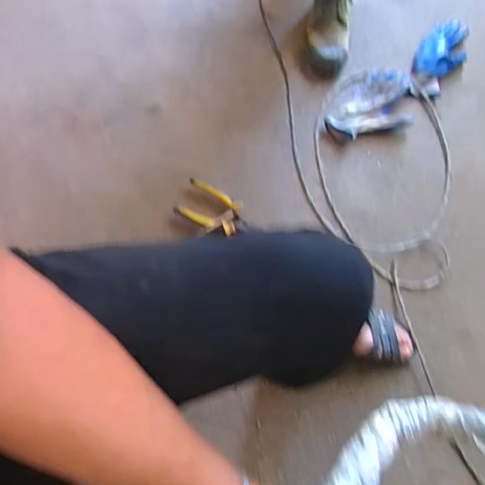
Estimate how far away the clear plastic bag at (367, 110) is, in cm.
91.5
